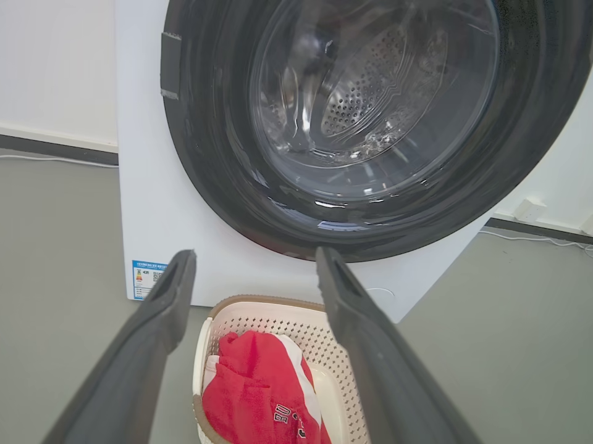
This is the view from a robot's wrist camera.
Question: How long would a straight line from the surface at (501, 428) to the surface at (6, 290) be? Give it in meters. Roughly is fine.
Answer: 0.97 m

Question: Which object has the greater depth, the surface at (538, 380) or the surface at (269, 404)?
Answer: the surface at (538, 380)

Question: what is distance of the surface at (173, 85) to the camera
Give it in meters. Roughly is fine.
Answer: 0.31 m

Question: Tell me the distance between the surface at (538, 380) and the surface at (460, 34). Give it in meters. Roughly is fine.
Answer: 0.76 m

